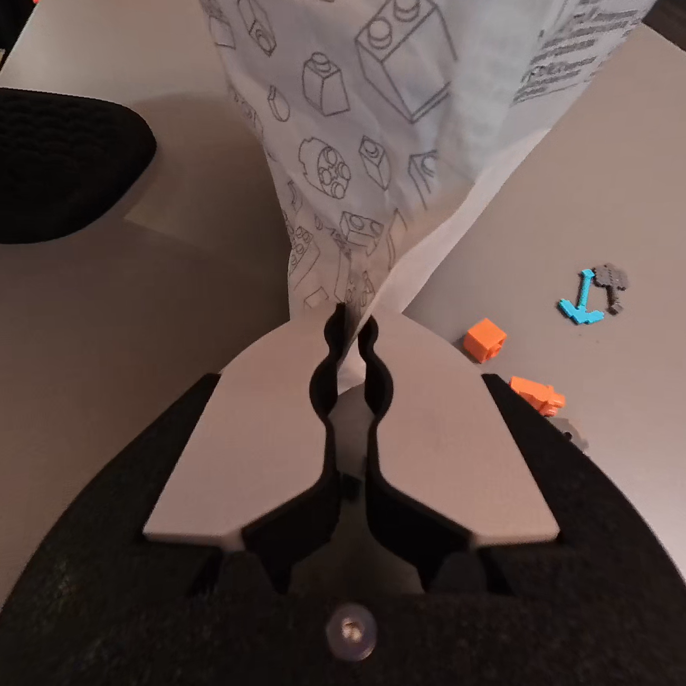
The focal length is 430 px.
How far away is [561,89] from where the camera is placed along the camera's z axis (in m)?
0.073

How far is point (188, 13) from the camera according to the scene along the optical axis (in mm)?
414

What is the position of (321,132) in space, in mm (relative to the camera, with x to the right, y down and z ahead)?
(-5, -46, 92)

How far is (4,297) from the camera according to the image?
0.220m

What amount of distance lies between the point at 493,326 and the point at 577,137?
185mm

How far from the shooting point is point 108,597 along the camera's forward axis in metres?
0.058

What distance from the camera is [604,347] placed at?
0.618ft

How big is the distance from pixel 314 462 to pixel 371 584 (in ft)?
0.297

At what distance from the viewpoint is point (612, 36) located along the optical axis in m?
0.068

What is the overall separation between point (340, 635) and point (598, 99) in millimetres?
378

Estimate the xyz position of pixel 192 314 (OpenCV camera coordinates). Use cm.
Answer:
(-7.3, -1.4, 20.9)

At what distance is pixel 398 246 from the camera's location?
98 mm

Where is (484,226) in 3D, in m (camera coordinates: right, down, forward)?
(0.080, -0.066, 0.235)

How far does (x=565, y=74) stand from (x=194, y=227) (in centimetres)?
21.3

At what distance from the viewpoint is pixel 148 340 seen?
0.202 m

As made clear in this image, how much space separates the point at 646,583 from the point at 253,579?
0.175 ft

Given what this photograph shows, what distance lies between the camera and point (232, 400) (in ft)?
0.292

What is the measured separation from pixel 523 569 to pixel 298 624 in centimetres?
3.2
